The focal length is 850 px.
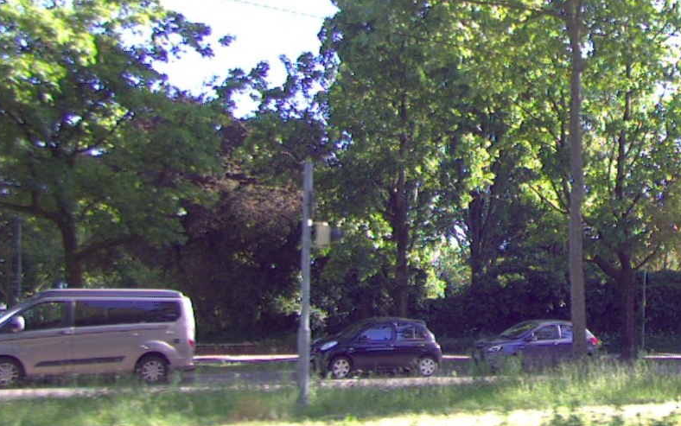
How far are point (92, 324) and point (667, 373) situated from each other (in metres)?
12.5

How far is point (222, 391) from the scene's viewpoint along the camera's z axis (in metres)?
12.3

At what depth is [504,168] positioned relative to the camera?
3636cm

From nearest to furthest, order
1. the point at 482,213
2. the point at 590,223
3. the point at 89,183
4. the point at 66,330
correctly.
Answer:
the point at 66,330, the point at 89,183, the point at 590,223, the point at 482,213

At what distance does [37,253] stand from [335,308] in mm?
43888

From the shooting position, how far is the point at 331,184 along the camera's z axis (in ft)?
92.6

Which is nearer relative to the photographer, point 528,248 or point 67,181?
point 67,181

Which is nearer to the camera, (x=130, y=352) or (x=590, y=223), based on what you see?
(x=130, y=352)

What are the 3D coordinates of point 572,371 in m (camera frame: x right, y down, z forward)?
(4.35, 2.85, 15.41)

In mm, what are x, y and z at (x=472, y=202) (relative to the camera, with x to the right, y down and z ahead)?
(5935, -497, 38259)

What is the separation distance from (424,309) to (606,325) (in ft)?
31.0

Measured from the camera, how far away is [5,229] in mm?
32074

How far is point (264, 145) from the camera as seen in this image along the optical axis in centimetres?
2829

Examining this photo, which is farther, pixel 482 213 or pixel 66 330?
pixel 482 213

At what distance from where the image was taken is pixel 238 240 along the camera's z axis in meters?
38.1

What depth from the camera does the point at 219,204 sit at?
33.8 m

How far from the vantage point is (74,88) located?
73.4 ft

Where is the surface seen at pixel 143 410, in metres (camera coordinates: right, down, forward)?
(-2.43, 2.40, 11.20)

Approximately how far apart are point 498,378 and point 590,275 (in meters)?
24.8

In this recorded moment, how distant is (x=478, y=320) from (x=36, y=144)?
1830 centimetres

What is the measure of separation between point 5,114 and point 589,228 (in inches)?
670

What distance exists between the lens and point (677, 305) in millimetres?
38544

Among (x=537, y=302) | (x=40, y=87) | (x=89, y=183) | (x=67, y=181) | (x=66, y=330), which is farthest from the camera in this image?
(x=537, y=302)
